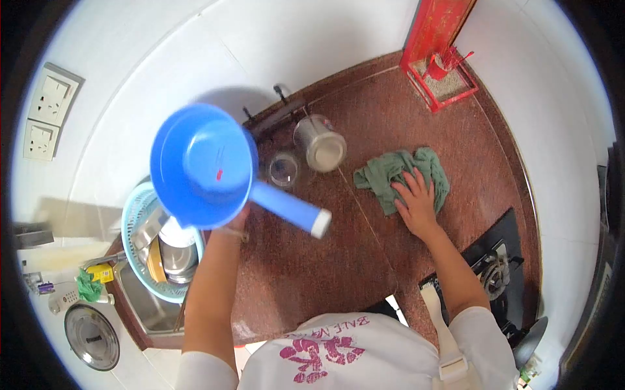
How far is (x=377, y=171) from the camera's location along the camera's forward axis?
0.425 m

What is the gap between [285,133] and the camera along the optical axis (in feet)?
1.557

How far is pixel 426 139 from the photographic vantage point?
1.483 ft

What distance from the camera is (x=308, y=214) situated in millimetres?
236

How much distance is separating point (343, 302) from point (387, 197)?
0.938 feet

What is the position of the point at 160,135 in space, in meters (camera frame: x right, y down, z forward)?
(-0.231, -0.086, 0.220)

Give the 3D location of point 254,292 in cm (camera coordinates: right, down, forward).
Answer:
(-16.9, 27.2, 48.2)

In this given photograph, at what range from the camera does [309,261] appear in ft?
1.544

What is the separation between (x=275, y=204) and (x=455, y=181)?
1.524ft

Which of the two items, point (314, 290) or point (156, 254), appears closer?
point (156, 254)

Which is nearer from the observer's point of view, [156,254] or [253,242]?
[156,254]

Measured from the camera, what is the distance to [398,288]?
44.4 centimetres

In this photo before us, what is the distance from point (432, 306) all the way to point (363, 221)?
0.256m

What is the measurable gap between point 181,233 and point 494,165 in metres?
0.867

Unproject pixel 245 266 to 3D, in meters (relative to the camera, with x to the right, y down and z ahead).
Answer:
(-0.189, 0.193, 0.486)

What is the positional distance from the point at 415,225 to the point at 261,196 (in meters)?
0.335

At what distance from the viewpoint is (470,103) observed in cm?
43.6

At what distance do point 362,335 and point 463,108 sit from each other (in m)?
0.627

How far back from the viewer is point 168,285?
39.0 cm

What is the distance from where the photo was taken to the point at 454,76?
430 mm
